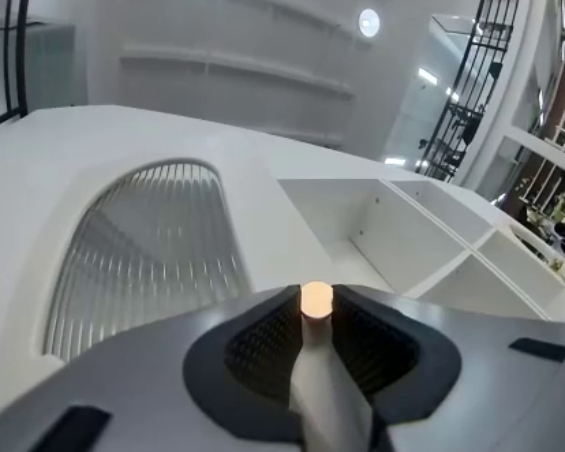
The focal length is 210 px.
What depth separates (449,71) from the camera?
2962 mm

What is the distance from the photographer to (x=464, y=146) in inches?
114.61

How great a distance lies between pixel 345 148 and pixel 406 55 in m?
2.45

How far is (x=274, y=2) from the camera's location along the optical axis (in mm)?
1989

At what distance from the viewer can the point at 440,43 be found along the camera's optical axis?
2475 millimetres

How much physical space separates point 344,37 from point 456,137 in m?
3.01

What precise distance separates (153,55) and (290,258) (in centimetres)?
359.9

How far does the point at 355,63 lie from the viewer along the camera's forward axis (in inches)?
118.21

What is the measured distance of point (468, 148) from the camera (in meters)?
2.61

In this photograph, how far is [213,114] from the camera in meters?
2.99

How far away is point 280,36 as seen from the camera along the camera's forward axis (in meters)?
2.42

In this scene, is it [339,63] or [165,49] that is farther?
[339,63]

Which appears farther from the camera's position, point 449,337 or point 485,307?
point 485,307

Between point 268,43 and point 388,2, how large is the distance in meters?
2.56

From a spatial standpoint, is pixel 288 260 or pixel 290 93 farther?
pixel 290 93

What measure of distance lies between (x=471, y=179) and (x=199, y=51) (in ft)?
16.66

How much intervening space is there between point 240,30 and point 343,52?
1.89 meters

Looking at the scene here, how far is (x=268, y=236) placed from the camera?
0.16m

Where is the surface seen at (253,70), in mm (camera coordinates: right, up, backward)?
(-540, 2412, -2685)

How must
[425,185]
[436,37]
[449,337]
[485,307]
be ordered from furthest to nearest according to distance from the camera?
[436,37], [425,185], [485,307], [449,337]

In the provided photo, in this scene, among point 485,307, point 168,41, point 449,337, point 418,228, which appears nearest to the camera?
point 449,337

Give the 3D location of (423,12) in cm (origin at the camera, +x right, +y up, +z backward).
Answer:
(281.8, 430.9, -220.2)

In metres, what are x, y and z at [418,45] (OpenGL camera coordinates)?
(2.794, 3.720, -2.699)
